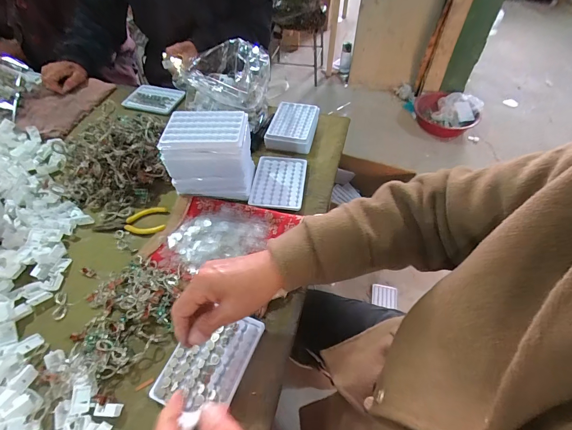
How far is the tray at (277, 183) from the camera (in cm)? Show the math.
Edges: (253, 179), (304, 186)
Real size across the line of sight ≈ 9.9 cm
Size in the image = sqrt((304 - 253)^2 + (186 - 179)^2) = 51 px
Focal length ≈ 300 px
Distance from the camera = focal length * real size / size in the image = 300 * 9.9 / 51 = 58.2 cm
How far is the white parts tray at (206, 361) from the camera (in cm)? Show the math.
Edges: (149, 396), (264, 325)
Real size across the line of sight ≈ 17.2 cm
Size in the image = sqrt((264 - 149)^2 + (396 - 325)^2) = 135 px
Distance from the camera = focal length * real size / size in the image = 300 * 17.2 / 135 = 38.2 cm
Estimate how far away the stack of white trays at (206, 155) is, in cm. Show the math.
Edges: (160, 157), (252, 158)
Real size across the line of sight ≈ 16.2 cm
Size in the image = sqrt((252 - 160)^2 + (158 - 157)^2) = 92 px
Distance from the camera = focal length * real size / size in the image = 300 * 16.2 / 92 = 52.8 cm
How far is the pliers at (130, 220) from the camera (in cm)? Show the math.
Edges: (95, 231), (166, 208)
Real size across the line of sight ≈ 13.2 cm
Size in the image = sqrt((166 - 95)^2 + (231 - 208)^2) = 75 px
Distance from the camera = focal length * real size / size in the image = 300 * 13.2 / 75 = 52.8 cm
